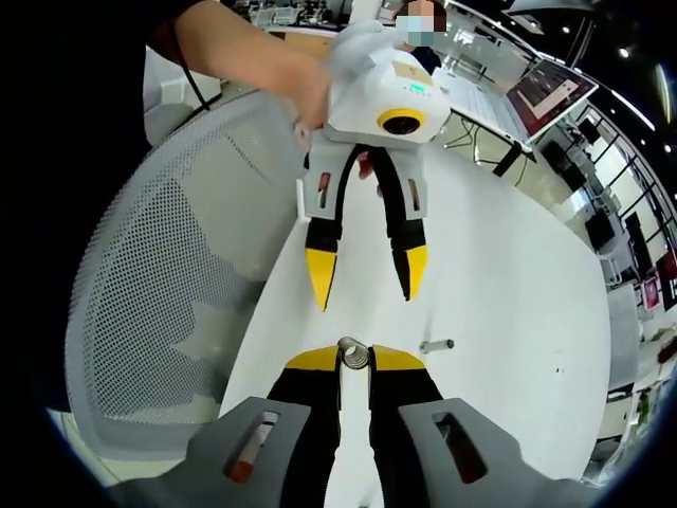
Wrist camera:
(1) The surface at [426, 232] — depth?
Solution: About 34.0 cm.
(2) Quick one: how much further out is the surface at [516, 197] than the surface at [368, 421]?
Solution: About 27.2 cm.
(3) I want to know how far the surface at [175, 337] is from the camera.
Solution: About 16.4 cm.
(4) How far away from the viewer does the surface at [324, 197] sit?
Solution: About 15.1 cm.
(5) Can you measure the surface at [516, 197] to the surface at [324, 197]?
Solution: About 58.1 cm.
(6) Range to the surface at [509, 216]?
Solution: About 41.9 cm.
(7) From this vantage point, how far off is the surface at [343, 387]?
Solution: About 21.5 cm.
